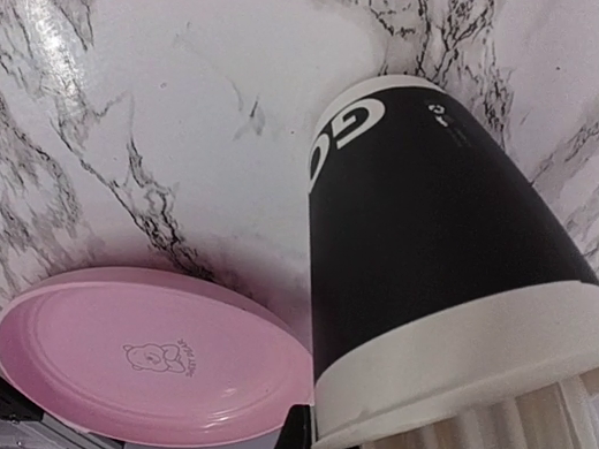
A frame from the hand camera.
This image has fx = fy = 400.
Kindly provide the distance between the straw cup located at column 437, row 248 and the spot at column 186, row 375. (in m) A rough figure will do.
Roughly 0.22 m.

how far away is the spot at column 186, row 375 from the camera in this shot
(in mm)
Roughly 245 mm.

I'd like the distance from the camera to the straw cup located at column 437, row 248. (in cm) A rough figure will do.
Roughly 8 cm.

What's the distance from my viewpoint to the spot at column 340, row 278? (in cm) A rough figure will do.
Roughly 9 cm.

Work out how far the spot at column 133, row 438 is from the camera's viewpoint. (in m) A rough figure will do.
Roughly 0.26 m.

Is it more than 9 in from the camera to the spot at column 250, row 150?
No.

